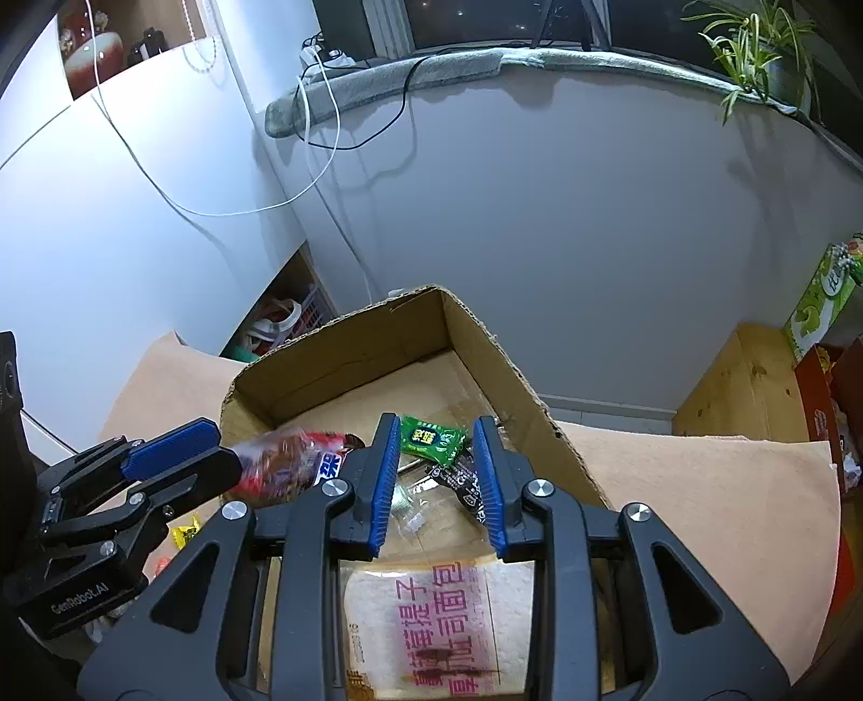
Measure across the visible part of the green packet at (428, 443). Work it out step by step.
Physical size ≈ 2.1 cm
Edge pixels: (425, 457), (434, 424)
Apparent size = √((434 - 425)² + (457 - 424)²) = 34 px
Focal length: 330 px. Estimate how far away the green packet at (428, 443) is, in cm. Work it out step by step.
Distance from the camera = focal length · physical size / apparent size = 330 · 2.1 / 34 = 20.4 cm
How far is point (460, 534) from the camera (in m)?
0.168
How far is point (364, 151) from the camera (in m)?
0.485
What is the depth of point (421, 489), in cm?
18.8
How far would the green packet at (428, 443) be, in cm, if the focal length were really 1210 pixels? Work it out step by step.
Distance from the camera = focal length · physical size / apparent size = 1210 · 2.1 / 34 = 74.7 cm
